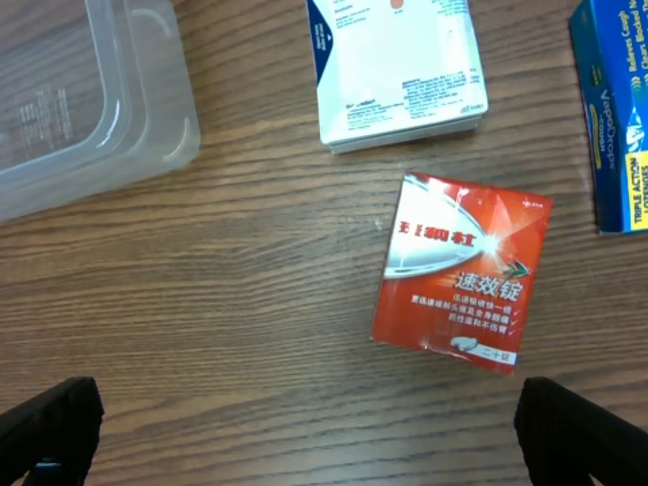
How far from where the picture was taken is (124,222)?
0.283 meters

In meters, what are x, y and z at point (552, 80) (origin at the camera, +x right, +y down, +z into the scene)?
(0.119, -0.085, 0.233)

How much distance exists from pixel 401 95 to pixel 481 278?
3.75 inches

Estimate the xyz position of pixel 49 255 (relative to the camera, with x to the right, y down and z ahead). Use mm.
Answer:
(-192, 9, 295)

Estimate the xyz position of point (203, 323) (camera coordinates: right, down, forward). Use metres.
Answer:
(-0.077, 0.051, 0.275)

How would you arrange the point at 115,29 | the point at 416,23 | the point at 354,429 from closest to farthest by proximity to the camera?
the point at 115,29, the point at 416,23, the point at 354,429

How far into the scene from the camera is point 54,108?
0.953 ft

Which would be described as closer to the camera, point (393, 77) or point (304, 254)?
point (393, 77)

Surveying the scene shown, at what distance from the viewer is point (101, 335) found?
290 millimetres

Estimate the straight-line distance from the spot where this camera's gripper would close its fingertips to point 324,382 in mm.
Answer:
174

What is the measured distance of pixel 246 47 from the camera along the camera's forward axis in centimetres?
26.4

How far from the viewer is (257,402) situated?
270 mm

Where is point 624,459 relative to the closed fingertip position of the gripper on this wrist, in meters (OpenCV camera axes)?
(0.048, -0.003, -0.030)

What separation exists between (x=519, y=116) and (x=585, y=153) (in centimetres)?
3.8

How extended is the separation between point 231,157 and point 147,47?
2.99 inches

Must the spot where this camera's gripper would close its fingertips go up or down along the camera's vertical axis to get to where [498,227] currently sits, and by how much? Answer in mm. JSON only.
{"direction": "up", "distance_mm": 42}

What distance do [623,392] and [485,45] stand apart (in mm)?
196

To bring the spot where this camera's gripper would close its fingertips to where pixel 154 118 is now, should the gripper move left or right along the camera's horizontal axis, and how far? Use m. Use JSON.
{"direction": "left", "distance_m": 0.082}

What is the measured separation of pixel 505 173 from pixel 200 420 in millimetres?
236

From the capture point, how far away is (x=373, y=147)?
25.1 cm

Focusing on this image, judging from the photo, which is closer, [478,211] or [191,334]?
[478,211]

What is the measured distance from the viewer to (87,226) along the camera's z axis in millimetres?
289

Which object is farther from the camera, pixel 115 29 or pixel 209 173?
pixel 209 173

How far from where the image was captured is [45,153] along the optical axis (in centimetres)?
29.3

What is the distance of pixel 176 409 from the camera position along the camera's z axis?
281 millimetres

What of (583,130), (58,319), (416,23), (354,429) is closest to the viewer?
(416,23)

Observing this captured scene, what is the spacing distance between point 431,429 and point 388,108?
178mm
